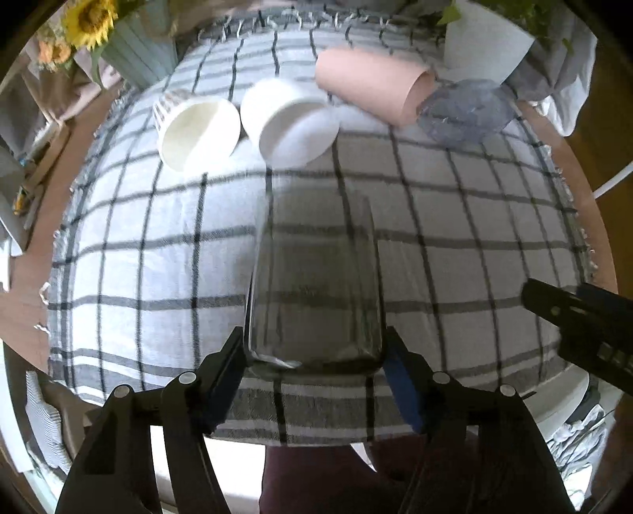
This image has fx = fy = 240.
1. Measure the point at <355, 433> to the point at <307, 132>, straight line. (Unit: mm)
About 224 millimetres apart.
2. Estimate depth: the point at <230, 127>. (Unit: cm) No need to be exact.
Somewhere near 18 centimetres.
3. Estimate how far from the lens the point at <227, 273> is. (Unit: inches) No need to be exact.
The depth is 7 inches.
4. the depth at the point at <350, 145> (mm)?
Estimated at 201 millimetres.
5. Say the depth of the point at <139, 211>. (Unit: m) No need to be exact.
I'd estimate 0.19 metres.
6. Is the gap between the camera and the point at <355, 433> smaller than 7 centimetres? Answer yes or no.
no
